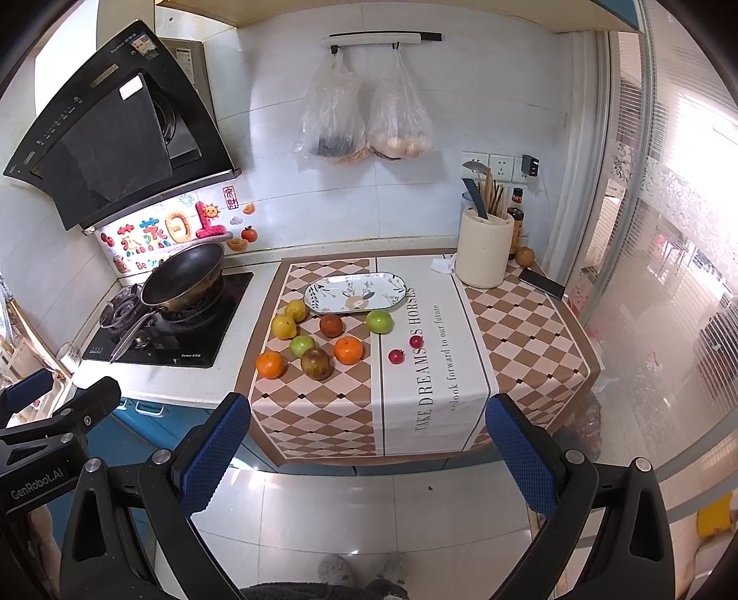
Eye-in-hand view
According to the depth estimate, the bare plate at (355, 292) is 80.2 cm from the camera.
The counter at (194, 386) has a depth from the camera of 60.0 cm.
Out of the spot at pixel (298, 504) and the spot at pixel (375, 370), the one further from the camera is the spot at pixel (298, 504).
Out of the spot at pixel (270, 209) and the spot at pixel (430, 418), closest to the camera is the spot at pixel (430, 418).
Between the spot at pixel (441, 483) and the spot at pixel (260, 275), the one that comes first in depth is the spot at pixel (260, 275).
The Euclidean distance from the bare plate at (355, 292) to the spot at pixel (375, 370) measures 26.8 cm.
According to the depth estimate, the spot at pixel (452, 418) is 59.5 cm from the camera.
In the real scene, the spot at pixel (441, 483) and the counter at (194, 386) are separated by 105.3 cm, point to point.
